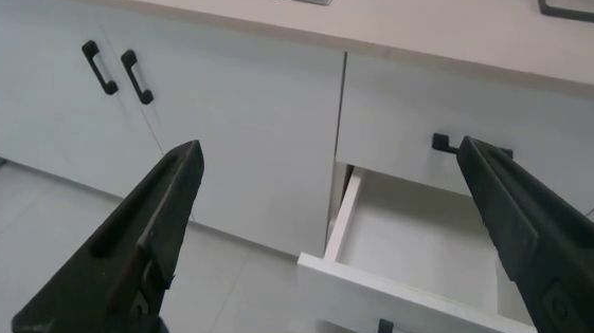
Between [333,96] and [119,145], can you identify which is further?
[119,145]

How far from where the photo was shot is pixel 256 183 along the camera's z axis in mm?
671

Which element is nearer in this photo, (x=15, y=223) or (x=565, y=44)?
(x=565, y=44)

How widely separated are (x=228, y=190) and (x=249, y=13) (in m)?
0.409

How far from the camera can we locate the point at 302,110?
486 mm

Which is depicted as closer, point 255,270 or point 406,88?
point 406,88

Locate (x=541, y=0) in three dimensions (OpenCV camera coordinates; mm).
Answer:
(299, -204, 415)

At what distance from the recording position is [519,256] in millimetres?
92

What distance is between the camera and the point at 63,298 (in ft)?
0.229

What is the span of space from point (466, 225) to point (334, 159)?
0.336 m

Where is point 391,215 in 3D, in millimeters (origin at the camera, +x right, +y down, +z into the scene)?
(187, 96, 693)

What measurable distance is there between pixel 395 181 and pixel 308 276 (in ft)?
1.133

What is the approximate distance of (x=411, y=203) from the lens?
711 mm

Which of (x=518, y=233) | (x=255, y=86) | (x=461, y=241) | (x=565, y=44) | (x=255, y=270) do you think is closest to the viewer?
(x=518, y=233)

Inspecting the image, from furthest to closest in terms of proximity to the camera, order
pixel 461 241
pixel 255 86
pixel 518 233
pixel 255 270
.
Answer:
pixel 255 270 → pixel 461 241 → pixel 255 86 → pixel 518 233

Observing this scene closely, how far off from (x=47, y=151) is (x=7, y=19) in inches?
16.69

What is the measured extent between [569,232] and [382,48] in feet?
1.026

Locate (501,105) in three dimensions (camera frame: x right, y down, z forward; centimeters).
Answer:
(22.5, -6.8, 37.6)

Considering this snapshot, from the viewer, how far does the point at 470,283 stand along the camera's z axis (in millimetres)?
634

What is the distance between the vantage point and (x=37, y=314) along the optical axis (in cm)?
6.7

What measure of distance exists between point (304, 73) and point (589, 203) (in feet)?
1.337

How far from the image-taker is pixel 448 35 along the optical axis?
0.362 metres

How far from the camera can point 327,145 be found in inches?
20.59
